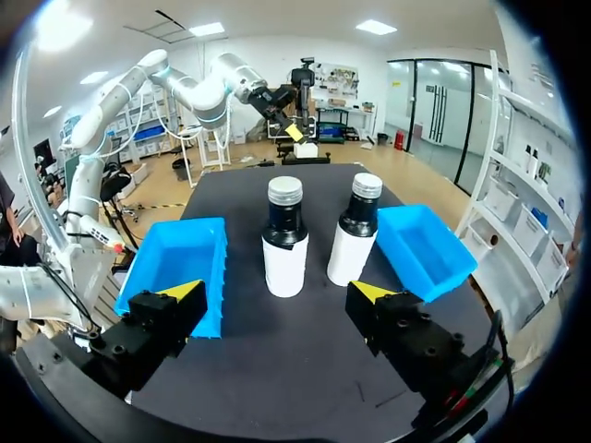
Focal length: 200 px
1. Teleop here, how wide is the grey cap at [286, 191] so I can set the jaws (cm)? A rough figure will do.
The real-world width of the grey cap at [286, 191] is close to 4 cm.
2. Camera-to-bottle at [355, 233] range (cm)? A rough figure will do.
The bottle at [355, 233] lies at roughly 26 cm from the camera.
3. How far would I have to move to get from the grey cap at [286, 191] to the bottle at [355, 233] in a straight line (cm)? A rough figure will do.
The estimated distance from the bottle at [355, 233] to the grey cap at [286, 191] is 12 cm.
